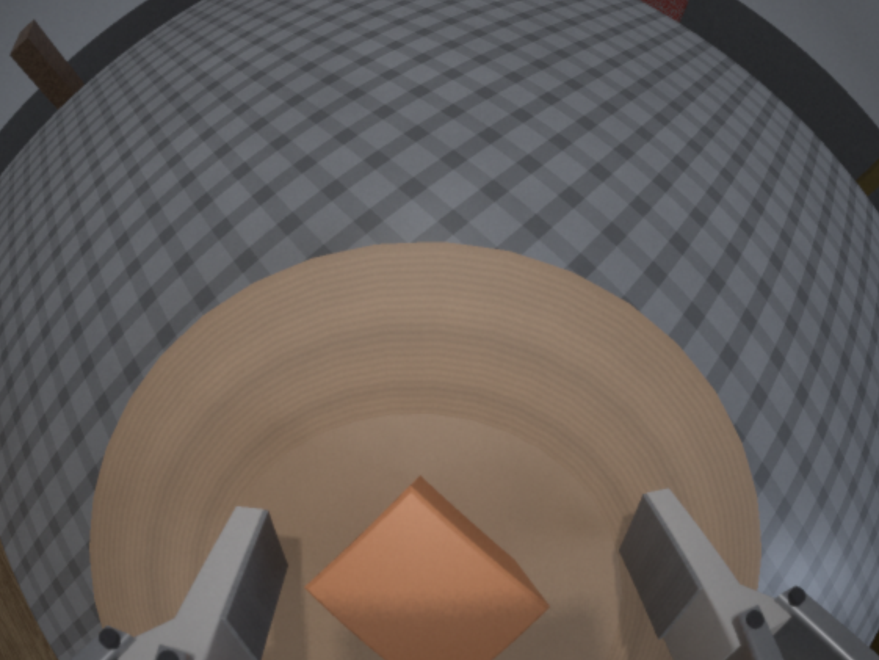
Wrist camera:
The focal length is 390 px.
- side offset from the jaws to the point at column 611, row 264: right 0.06 metres
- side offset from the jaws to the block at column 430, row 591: left 0.01 metres
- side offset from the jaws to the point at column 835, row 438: right 0.18 metres
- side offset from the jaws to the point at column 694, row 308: right 0.10 metres
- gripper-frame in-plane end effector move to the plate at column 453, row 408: left 0.00 metres, up 0.02 metres
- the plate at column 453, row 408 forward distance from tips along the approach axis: 0.03 metres
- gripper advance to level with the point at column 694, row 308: 0.05 metres
